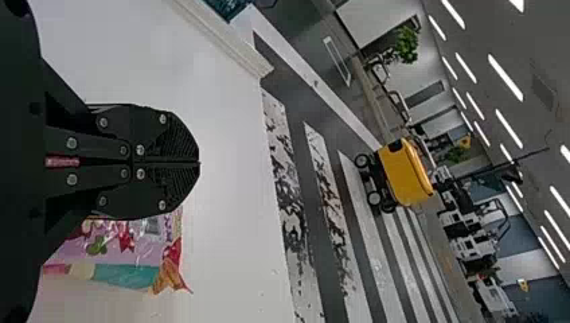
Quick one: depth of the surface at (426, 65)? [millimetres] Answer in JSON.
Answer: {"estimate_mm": 10273}
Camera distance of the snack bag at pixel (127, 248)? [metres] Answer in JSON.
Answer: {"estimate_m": 0.224}
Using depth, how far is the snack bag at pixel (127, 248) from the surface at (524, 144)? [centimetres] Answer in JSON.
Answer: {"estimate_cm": 886.1}
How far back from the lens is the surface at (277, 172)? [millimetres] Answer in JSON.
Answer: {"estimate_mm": 2078}
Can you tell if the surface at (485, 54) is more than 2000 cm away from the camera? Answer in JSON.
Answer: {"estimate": false}
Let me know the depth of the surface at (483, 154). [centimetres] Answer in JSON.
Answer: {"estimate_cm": 1222.5}
